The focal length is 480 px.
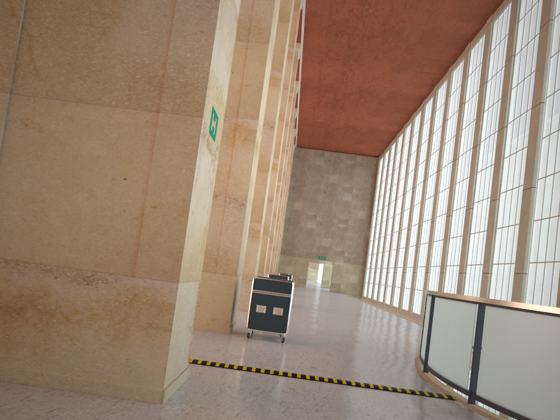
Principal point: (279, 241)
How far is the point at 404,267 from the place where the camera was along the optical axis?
129ft

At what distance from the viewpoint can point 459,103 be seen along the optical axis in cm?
3045

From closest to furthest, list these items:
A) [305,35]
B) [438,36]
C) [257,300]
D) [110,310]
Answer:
[110,310] → [257,300] → [438,36] → [305,35]

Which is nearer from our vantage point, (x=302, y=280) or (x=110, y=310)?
(x=110, y=310)

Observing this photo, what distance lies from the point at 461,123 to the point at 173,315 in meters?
28.1

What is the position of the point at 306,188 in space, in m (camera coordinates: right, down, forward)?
(3.30, -6.64, 60.30)

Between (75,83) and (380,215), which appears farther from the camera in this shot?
(380,215)

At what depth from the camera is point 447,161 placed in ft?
105

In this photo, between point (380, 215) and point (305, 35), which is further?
point (380, 215)

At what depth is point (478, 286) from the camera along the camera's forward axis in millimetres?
23942

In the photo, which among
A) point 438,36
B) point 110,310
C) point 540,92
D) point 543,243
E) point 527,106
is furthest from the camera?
point 438,36

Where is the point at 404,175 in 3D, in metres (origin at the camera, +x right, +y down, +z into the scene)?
(11.48, -6.08, 44.65)

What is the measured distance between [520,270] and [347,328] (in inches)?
305

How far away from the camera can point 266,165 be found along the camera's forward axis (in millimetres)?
19315

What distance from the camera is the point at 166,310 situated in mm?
5873

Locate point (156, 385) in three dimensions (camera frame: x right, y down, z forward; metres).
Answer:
(-1.49, 1.73, 5.82)

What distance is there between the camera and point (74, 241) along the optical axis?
5.97 meters

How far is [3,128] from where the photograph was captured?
608 cm

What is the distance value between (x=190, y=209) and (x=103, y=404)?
2460 mm

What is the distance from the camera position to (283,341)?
11.9 m

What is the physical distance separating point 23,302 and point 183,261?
2006 mm

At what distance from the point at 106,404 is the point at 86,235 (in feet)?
6.66

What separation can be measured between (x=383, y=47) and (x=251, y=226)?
1954 centimetres
